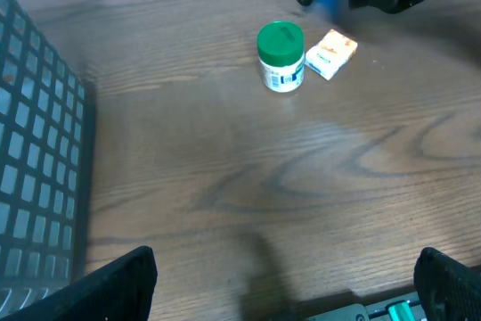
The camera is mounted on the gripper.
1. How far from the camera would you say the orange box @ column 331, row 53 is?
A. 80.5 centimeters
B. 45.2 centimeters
B. 45.2 centimeters
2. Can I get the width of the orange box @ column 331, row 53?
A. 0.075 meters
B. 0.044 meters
A. 0.075 meters
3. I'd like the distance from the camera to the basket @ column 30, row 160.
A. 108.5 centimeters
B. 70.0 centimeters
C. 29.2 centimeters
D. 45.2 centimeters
C. 29.2 centimeters
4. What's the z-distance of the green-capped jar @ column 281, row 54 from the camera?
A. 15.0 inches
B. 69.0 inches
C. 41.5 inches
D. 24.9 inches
A. 15.0 inches
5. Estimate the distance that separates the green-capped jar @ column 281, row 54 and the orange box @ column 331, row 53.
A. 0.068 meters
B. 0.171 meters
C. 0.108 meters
C. 0.108 meters
